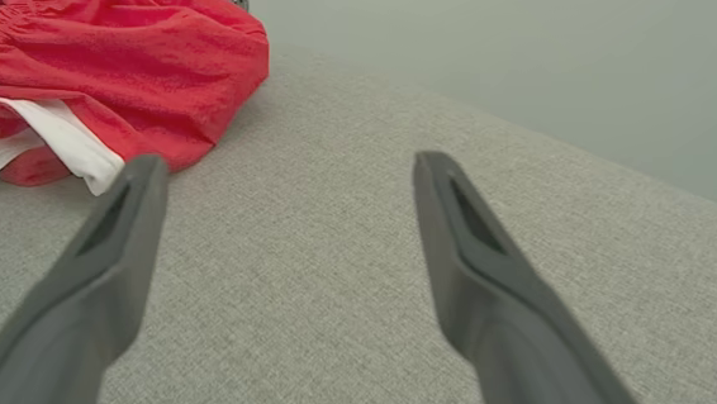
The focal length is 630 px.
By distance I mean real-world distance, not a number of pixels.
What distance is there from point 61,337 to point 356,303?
24.4 centimetres

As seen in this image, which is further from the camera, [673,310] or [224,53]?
[224,53]

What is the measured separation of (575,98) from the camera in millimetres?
811

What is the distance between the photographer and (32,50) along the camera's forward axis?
327 millimetres

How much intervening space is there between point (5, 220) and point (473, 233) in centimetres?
33.2

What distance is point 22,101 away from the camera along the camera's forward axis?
0.324m

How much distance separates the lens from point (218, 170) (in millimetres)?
394

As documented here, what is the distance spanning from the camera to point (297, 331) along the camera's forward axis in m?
0.296

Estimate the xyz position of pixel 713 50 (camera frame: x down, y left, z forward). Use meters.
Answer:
(-0.162, -0.372, 0.696)

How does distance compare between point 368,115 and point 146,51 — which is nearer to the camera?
point 146,51

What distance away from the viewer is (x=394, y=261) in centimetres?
33.8

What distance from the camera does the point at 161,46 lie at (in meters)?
0.363

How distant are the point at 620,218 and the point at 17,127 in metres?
0.367

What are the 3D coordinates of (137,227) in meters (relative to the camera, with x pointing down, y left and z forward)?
(0.004, 0.033, 0.091)

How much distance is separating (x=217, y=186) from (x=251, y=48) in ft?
0.337

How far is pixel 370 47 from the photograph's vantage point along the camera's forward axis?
977mm

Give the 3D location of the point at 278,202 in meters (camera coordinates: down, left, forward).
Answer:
(0.000, 0.047, 0.371)

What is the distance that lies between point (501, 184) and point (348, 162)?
96 millimetres

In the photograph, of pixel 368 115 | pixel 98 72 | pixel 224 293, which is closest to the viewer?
pixel 224 293

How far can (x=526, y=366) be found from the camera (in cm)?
7.8

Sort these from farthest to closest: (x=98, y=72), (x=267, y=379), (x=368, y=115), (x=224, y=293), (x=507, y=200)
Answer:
1. (x=368, y=115)
2. (x=507, y=200)
3. (x=98, y=72)
4. (x=224, y=293)
5. (x=267, y=379)

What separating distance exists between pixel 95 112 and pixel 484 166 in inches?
9.89

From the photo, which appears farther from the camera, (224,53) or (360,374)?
(224,53)
